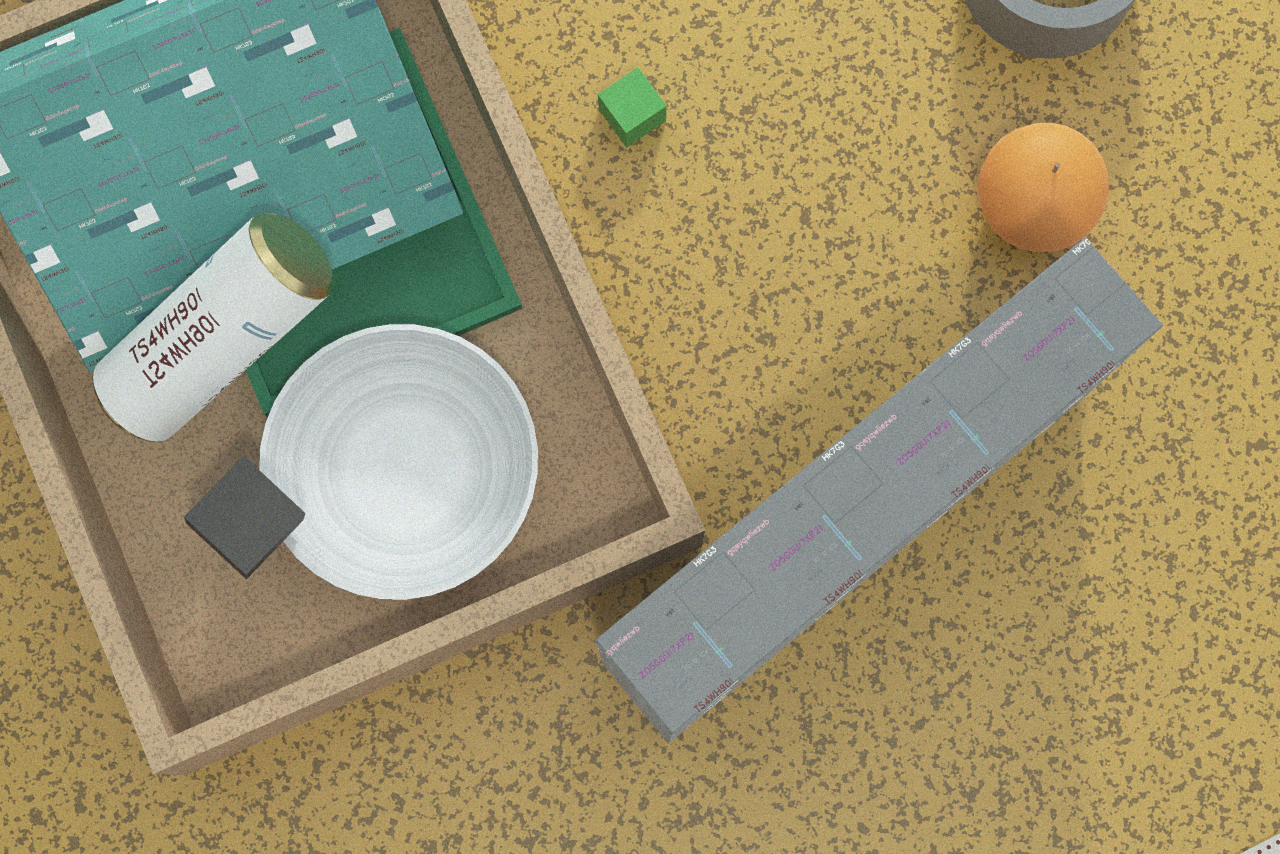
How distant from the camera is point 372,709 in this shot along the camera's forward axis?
1.13 metres

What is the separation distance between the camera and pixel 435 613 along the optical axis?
3.730ft

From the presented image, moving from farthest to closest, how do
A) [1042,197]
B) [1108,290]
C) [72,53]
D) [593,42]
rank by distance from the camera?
[593,42] → [1042,197] → [72,53] → [1108,290]

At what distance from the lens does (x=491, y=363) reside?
1.12m

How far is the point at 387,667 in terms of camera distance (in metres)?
1.06

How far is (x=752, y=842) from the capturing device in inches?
44.04

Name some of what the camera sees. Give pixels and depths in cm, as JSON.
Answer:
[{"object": "cube", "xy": [244, 517], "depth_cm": 106.2}, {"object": "can", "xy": [213, 327], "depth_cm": 104.6}]

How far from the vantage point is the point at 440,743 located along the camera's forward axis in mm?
1128

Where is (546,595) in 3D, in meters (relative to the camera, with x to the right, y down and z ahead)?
(-0.047, 0.085, 1.066)

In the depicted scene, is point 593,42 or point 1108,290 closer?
point 1108,290

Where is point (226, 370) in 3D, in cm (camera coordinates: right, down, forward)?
(-20.7, -2.8, 106.4)

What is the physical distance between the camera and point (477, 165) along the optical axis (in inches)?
46.41

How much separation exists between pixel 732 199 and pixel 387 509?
256mm

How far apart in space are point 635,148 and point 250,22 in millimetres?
239

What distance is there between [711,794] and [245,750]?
0.816 feet

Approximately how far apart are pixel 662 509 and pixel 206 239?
0.899 ft

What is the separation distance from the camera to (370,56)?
1.07 metres
